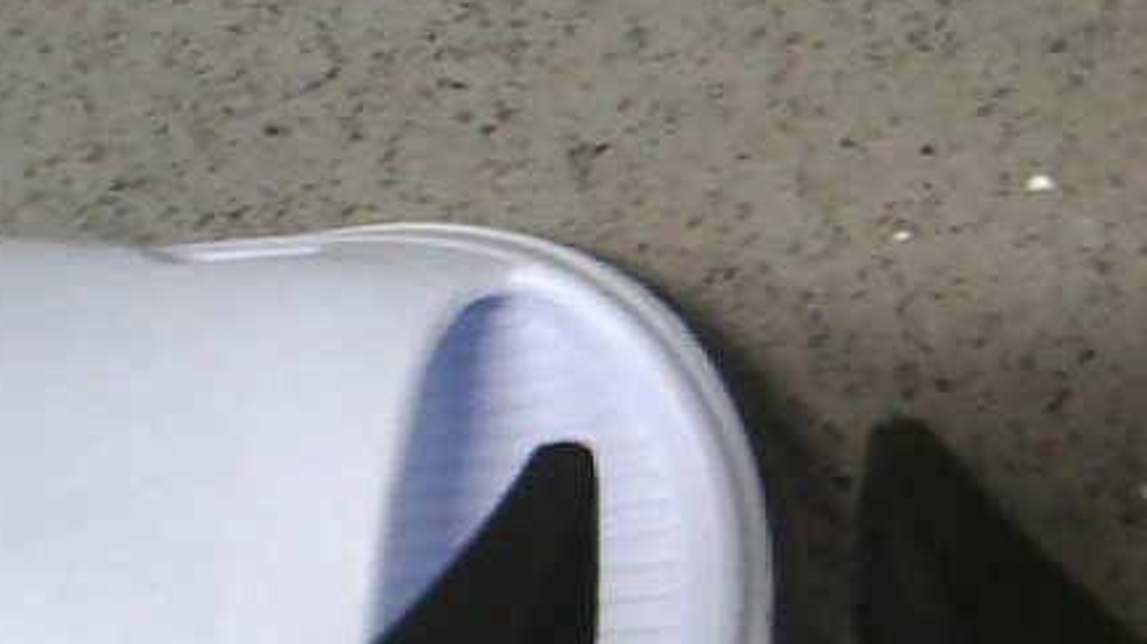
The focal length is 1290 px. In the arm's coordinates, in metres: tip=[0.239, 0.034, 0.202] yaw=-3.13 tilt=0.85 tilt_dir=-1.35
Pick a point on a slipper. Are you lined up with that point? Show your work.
Slipper: pixel (178, 473)
Spot straight below the gripper: (879, 640)
Offset right in the image ≈ -0.086 m
Offset up in the image ≈ 0.021 m
Image right, in the arm's axes = (cos(yaw), sin(yaw)) = (cos(-3.13), sin(-3.13)) = (-1.000, -0.012)
Image up, in the arm's axes = (-sin(yaw), cos(yaw)) = (0.012, -1.000)
Move = offset right * image right + offset up * image up = -0.086 * (-1.000, -0.012) + 0.021 * (0.012, -1.000) = (0.086, -0.020) m
New position = tip + move = (0.239, 0.034) + (0.086, -0.020) = (0.325, 0.014) m
Length of the move = sqrt(0.086^2 + (-0.020)^2) = 0.088 m
Lined up (within 0.02 m)? 0.088 >= 0.02, so no
